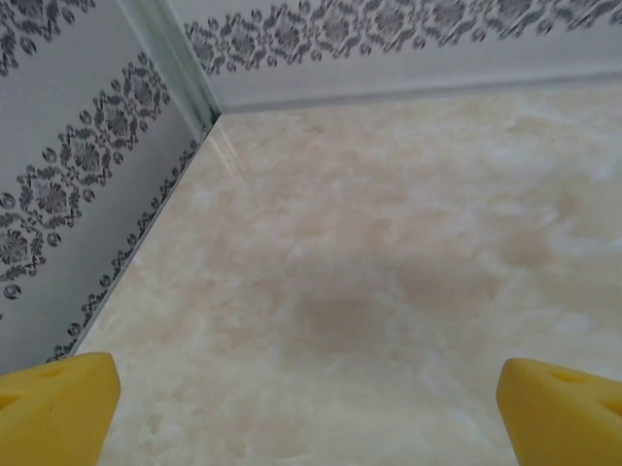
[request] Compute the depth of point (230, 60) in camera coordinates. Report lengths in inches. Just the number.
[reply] 19.5
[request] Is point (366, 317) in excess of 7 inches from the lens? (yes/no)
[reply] Yes
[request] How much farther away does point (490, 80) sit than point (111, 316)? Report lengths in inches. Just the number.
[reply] 2.8
